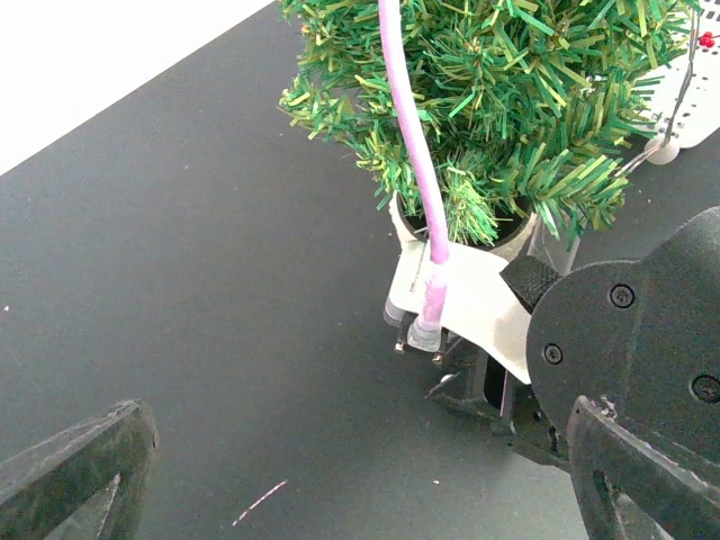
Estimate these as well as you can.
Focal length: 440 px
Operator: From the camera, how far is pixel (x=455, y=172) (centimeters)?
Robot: around 19.6 centimeters
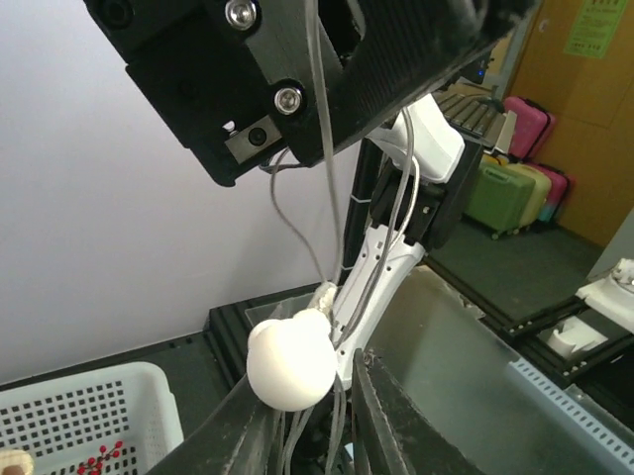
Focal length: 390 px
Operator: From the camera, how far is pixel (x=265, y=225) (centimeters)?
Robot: around 71.8 centimeters
